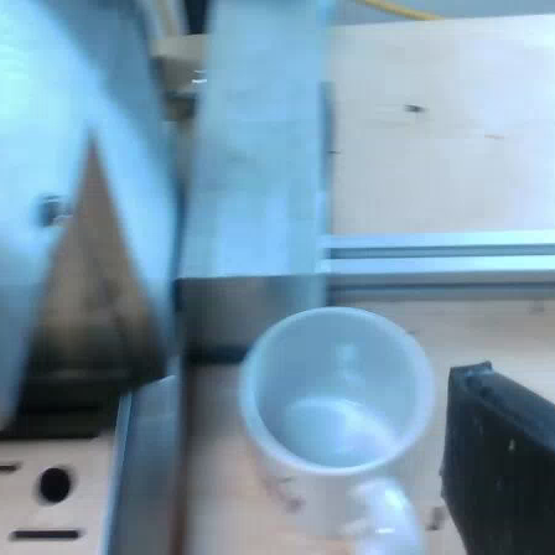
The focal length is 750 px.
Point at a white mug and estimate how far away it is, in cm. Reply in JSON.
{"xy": [336, 384], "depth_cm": 39.1}
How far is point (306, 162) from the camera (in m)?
0.437
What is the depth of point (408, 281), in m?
0.447
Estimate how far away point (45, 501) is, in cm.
36.8
